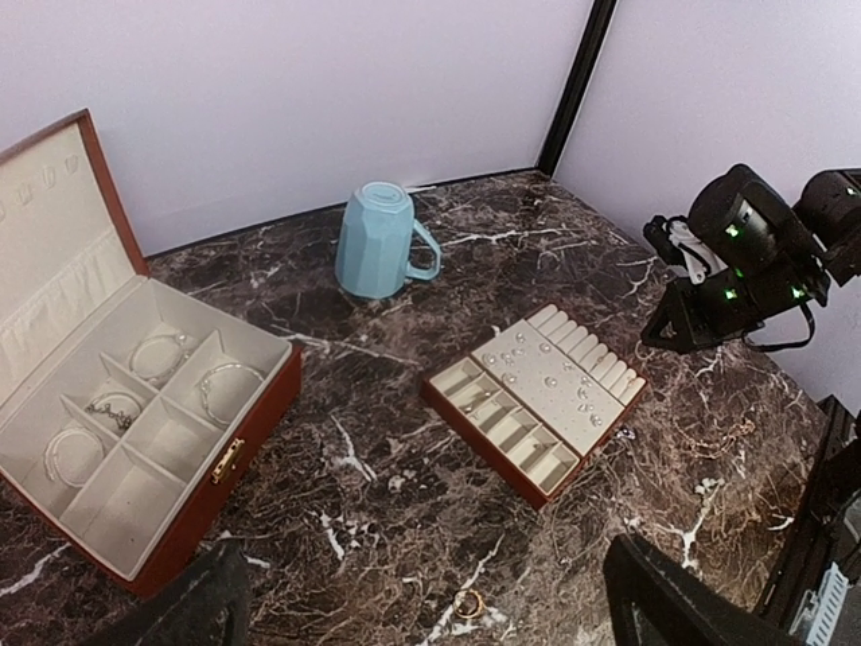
<question>Relative to the camera, where is the pale blue mug? Axes are x right, y up, z backward; units are cm.</question>
<answer>(-4.0, 9.7, -45.3)</answer>
<question>Give the jewelry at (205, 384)'s location relative to the fingertip point as (x, y, z) in cm; axes follow the camera with x right, y up, z backward.</question>
<answer>(-19.4, 0.1, -29.1)</answer>
